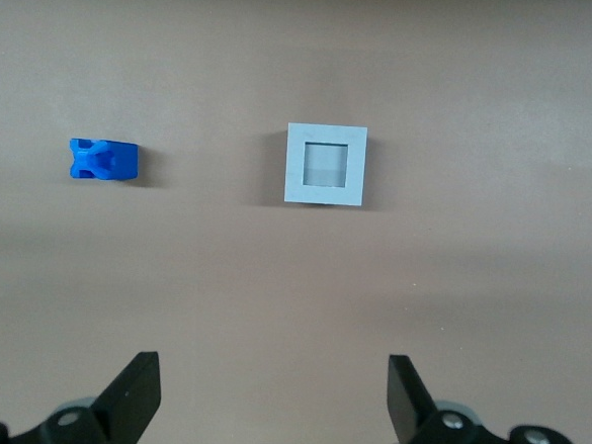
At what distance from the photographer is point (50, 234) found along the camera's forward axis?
0.547m

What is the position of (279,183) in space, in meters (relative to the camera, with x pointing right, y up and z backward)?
(-0.022, 0.052, -0.531)

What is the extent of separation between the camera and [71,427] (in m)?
0.093

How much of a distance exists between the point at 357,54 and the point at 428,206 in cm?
22.5

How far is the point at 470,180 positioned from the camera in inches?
20.73

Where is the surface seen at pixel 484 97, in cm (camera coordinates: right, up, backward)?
(25.1, 16.6, -51.1)

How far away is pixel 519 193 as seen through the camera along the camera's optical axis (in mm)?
528

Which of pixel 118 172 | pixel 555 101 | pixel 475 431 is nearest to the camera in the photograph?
pixel 475 431

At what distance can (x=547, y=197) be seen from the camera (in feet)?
1.735

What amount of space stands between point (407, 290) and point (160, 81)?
442mm

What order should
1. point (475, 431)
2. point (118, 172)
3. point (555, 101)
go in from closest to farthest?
point (475, 431) < point (118, 172) < point (555, 101)

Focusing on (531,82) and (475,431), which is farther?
(531,82)

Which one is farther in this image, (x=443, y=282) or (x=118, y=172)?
(x=443, y=282)

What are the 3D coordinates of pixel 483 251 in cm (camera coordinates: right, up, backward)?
(26.3, -4.1, -54.1)

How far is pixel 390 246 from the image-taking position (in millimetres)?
542

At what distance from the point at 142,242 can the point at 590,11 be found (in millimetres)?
673

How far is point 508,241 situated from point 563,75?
0.763 ft

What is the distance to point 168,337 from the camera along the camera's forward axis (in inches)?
22.30

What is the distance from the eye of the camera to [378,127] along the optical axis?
51.8 centimetres

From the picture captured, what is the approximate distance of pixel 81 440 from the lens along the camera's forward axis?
0.089 meters

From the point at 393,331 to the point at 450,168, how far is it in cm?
24.4

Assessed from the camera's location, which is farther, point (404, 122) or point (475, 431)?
point (404, 122)

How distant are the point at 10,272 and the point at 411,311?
57.1 centimetres
